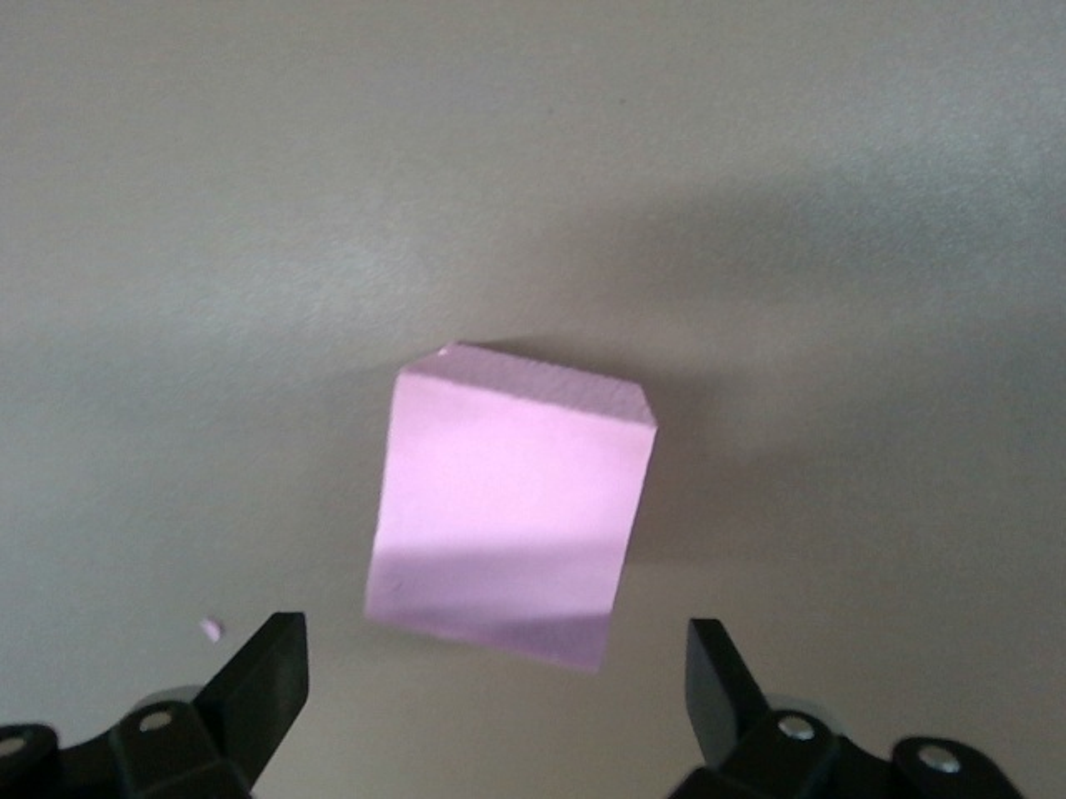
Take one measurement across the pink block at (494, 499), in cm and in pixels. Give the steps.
Physical span ≈ 5.8 cm
Edges: (385, 475), (630, 531)
Span in the image = √((630 - 385)² + (531 - 475)²) = 251 px
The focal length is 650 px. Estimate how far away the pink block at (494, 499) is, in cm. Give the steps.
Distance = focal length × physical span / span in the image = 650 × 5.8 / 251 = 15.0 cm
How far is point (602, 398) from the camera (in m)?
0.164
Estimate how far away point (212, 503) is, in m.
0.218
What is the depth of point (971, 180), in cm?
17.9
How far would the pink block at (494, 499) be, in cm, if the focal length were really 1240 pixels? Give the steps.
Distance = focal length × physical span / span in the image = 1240 × 5.8 / 251 = 28.7 cm
